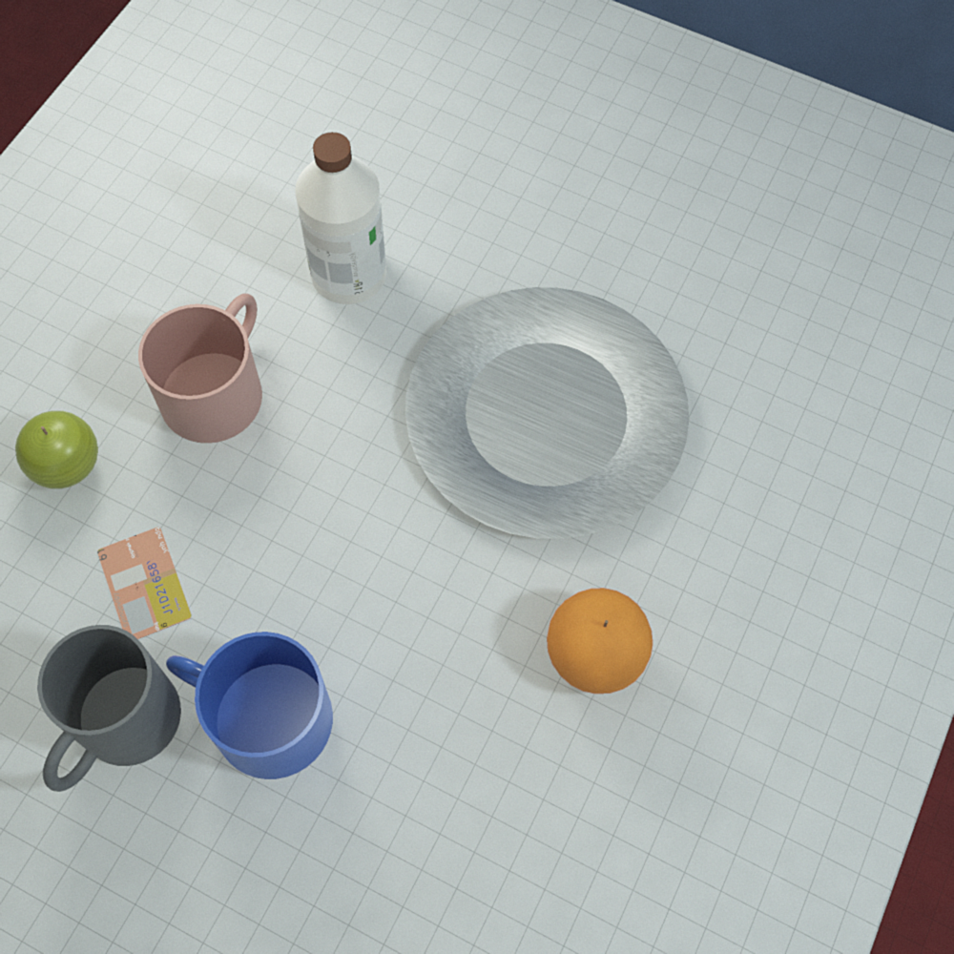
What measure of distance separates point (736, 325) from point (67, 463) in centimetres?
58.8

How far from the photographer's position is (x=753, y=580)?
1.02 meters

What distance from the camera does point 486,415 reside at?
1.07 m

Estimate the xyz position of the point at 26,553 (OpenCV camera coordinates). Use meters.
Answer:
(-0.368, 0.063, 1.018)

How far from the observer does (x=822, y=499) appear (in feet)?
3.45

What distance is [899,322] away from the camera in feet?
3.69

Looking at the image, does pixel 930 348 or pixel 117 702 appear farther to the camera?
pixel 930 348

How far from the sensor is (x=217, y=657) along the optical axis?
35.69 inches

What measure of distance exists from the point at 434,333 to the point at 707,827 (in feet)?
1.54

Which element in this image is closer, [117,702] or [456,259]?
[117,702]

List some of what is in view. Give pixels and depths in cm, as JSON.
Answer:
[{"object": "mug", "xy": [100, 696], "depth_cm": 96.6}]

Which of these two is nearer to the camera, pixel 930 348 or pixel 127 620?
pixel 127 620

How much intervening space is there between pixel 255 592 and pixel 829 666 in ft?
1.52

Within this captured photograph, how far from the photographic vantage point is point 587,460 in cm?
105.7

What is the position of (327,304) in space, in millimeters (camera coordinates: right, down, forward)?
(-134, -155, 1122)

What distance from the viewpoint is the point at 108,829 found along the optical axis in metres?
0.93

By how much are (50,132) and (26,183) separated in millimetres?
63

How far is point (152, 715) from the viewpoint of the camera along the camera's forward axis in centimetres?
89.1
